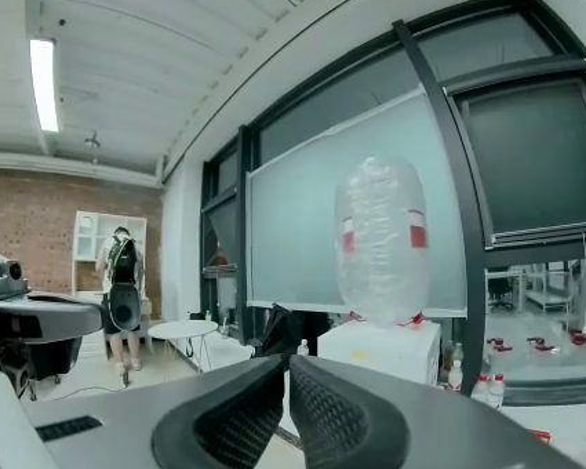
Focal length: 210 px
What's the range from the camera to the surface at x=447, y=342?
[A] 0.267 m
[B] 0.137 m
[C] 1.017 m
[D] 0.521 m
C
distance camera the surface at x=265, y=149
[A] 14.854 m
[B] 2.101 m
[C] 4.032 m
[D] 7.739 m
B
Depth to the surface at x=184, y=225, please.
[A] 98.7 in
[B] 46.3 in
A
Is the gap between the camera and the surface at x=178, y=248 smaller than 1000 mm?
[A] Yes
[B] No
B
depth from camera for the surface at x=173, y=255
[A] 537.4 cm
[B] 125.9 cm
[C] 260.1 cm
C
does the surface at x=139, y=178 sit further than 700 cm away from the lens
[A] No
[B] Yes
A
